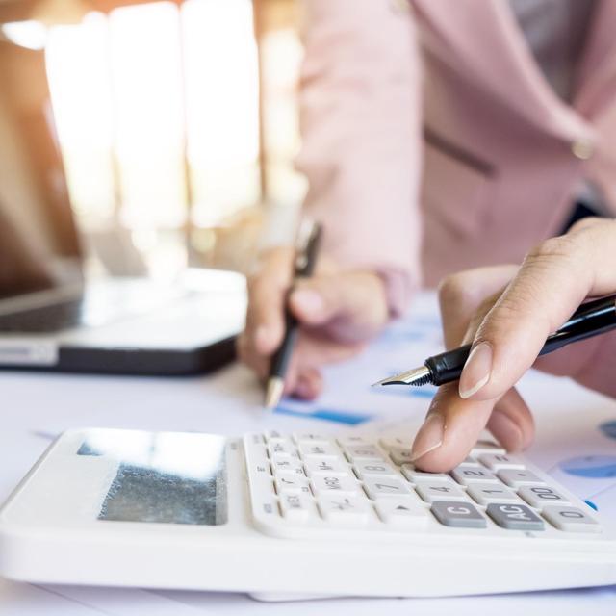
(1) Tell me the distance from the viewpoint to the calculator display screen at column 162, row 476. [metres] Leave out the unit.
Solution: 0.383
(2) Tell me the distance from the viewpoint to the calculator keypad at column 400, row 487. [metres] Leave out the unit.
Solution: 0.383
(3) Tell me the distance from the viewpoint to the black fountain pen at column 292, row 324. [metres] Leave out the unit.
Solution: 0.569
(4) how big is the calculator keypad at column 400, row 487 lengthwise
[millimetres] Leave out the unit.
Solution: 126
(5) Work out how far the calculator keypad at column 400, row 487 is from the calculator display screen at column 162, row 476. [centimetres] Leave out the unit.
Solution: 8.6
